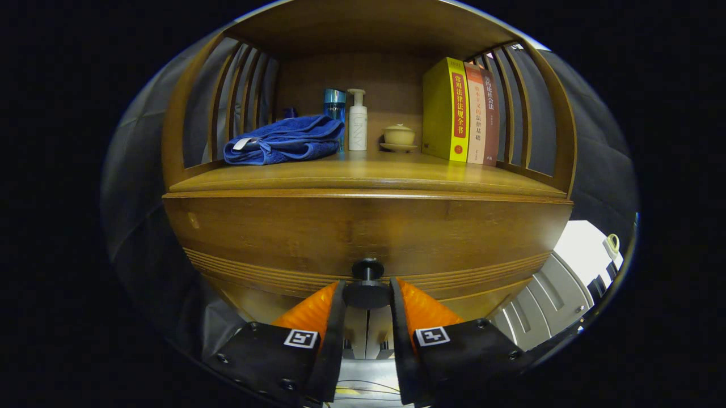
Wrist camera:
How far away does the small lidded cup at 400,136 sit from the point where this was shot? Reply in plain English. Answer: The small lidded cup at 400,136 lies at roughly 0.367 m from the camera.
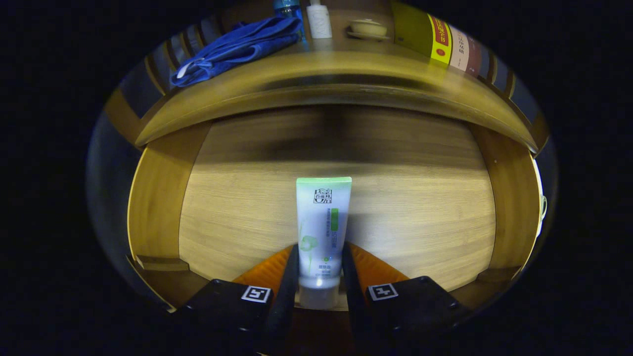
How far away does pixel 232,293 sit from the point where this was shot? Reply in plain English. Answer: Pixel 232,293 lies at roughly 0.052 m from the camera.
